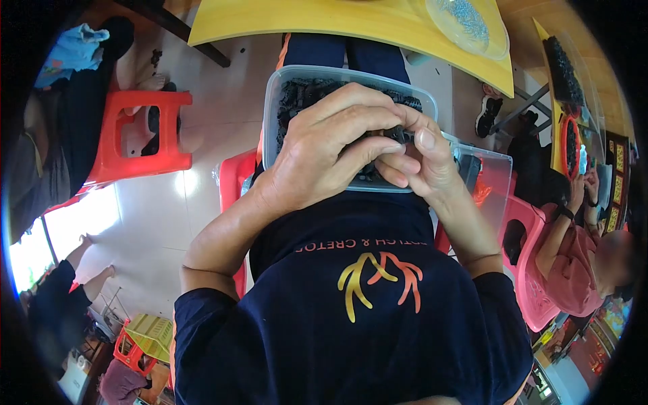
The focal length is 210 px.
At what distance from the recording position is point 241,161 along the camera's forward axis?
13.08 inches

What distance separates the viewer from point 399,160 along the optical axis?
0.186 m

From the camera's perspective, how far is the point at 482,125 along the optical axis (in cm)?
74.2

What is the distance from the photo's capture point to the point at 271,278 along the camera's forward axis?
185mm

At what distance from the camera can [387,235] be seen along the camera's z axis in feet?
0.895

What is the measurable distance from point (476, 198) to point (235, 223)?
2.371 feet

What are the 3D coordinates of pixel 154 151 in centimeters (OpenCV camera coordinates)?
(-73.4, -25.0, 62.5)

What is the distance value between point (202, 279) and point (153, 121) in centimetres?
86.5

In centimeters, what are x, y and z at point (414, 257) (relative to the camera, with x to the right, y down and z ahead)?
(9.2, 5.0, 20.0)

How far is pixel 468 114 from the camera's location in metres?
0.737

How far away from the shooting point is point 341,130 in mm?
133

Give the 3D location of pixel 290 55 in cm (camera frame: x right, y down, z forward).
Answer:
(-6.2, -26.4, 27.7)

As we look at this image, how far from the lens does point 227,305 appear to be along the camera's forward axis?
183mm

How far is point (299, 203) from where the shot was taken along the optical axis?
0.184 metres
